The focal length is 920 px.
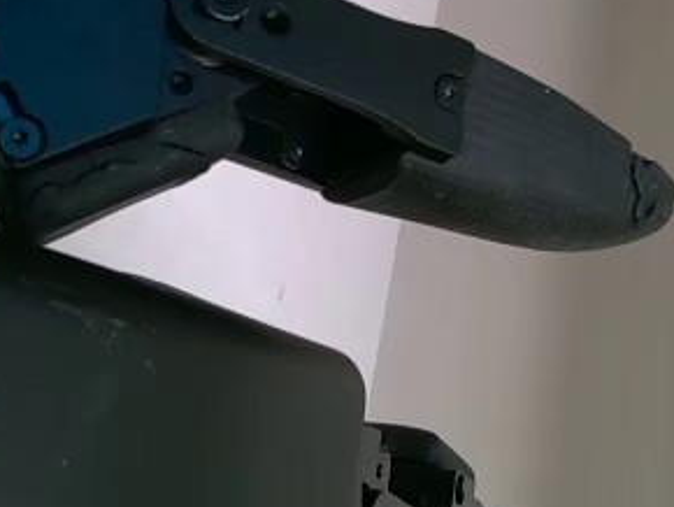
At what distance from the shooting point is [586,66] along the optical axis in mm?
753

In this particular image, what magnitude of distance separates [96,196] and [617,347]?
0.645 meters

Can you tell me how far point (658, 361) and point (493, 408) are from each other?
0.425ft

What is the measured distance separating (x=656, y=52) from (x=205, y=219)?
1.660 ft

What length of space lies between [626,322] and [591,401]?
65 millimetres

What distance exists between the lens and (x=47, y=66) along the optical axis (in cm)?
8.1

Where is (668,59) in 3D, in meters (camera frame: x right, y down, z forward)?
(0.274, -0.162, 0.757)

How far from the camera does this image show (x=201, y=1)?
87mm

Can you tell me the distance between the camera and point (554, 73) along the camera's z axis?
750 mm

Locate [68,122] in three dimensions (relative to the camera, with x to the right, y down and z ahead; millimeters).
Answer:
(-24, -12, 81)

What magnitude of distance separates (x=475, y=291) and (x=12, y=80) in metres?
0.609

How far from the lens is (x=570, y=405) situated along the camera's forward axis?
2.204 ft

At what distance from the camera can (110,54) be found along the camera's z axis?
0.275 ft

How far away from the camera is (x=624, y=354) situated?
685 millimetres

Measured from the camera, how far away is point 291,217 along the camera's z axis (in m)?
0.483

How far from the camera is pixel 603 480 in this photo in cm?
66.1

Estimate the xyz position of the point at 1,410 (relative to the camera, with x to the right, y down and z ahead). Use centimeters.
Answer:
(-2.3, 1.1, 6.2)

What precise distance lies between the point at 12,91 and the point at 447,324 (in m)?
0.601
